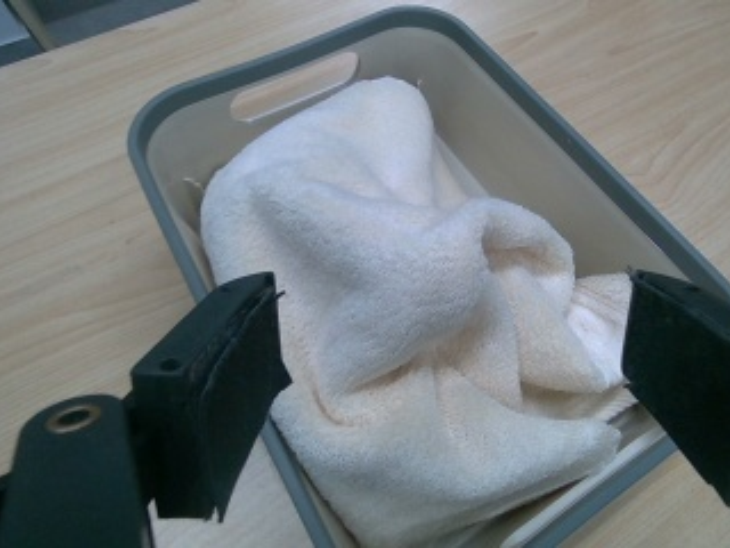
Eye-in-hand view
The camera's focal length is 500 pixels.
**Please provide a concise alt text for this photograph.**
A crumpled cream towel lies in a plastic basket between the dark jaws of a gripper.

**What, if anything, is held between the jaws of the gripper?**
The gripper's jaws are open and do not appear to be holding anything.

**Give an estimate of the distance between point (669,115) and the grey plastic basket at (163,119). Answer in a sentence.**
Point (669,115) and the grey plastic basket at (163,119) are 357 mm apart.

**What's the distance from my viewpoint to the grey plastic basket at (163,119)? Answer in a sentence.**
The camera's distance to the grey plastic basket at (163,119) comes out to 262 mm.

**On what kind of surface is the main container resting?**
A light wood-grain surface

